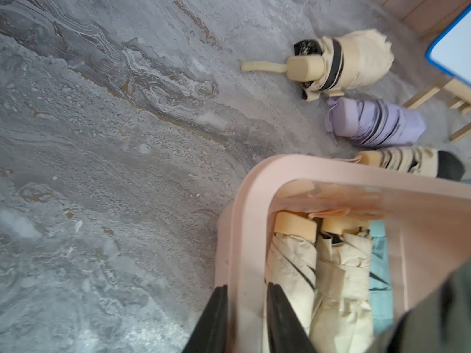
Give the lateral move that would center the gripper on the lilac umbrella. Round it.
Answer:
right by 18 cm
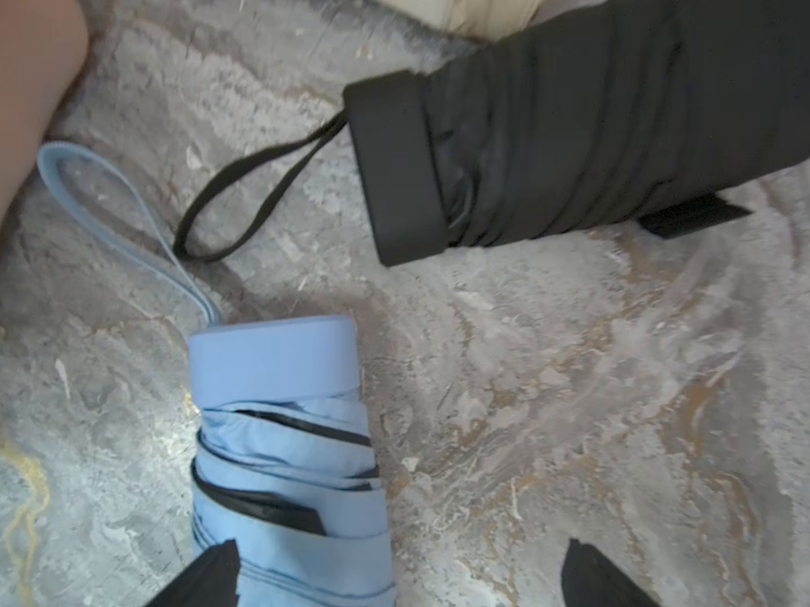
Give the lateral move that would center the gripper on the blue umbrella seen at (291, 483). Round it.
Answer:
left by 3 cm
